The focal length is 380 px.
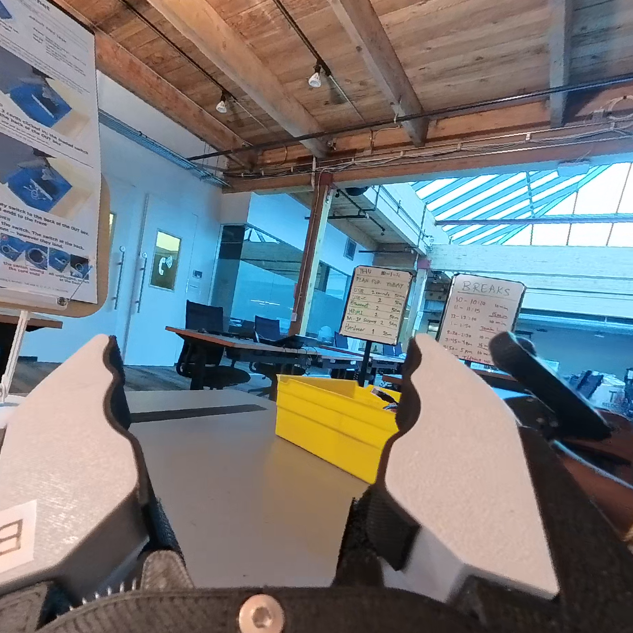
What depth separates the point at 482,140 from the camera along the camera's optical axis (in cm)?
437.6

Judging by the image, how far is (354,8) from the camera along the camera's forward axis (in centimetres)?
312.4

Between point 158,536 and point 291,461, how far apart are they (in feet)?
0.953

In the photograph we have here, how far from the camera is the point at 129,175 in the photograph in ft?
15.748

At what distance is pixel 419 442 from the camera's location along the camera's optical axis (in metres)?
0.082

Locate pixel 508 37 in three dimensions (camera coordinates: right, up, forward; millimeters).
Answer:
(1418, 2106, 3501)

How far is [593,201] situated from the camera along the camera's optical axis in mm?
5616

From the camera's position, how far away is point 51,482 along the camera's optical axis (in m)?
0.062

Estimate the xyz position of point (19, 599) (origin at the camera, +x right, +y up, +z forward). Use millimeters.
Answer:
(-43, -41, 45)

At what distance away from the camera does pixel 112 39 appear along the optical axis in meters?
3.895

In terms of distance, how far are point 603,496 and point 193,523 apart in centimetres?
35.0

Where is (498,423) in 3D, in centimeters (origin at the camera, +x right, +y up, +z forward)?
(3.9, -2.6, 9.0)

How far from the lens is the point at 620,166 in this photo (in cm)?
533.4

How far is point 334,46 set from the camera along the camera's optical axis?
374.4 cm
